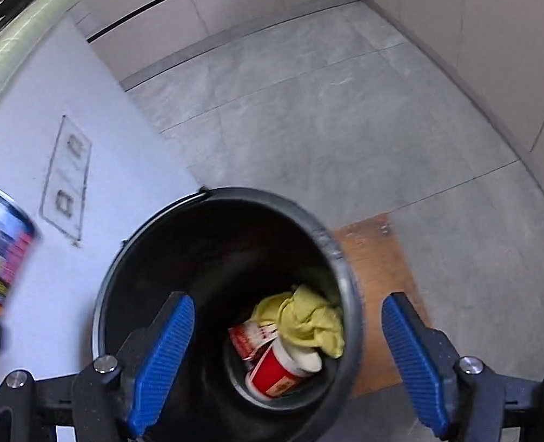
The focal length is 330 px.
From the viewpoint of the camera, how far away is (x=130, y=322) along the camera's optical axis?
307 mm

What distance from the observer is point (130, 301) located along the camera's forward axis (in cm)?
30.9

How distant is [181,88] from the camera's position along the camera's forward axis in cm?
158.8

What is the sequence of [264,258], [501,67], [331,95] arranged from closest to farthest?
1. [264,258]
2. [501,67]
3. [331,95]

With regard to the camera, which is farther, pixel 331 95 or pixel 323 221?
pixel 331 95

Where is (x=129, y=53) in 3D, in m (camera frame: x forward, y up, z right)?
(1.574, 0.931, -0.812)

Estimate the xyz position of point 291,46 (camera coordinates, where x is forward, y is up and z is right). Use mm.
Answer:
(1502, 870, 93)

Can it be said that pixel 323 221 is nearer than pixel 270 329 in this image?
No

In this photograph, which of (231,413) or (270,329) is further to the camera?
(270,329)

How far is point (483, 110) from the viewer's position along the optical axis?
0.990 m

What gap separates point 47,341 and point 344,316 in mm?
299

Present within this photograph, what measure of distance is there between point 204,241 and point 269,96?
1.162 meters

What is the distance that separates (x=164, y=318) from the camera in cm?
9.7

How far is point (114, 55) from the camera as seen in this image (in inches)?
61.24

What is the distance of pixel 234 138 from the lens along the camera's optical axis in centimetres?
129.4

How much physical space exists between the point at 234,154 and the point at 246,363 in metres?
0.965

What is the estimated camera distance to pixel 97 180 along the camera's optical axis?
476mm

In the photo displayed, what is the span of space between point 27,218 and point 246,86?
1303 mm

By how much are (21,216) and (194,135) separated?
1.145 m

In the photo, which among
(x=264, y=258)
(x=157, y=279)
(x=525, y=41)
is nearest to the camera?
(x=157, y=279)

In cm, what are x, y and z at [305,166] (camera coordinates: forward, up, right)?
(113.4, 18.6, 11.4)

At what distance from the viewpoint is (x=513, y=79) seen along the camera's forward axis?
28.77 inches

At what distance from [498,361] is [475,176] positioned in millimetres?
580
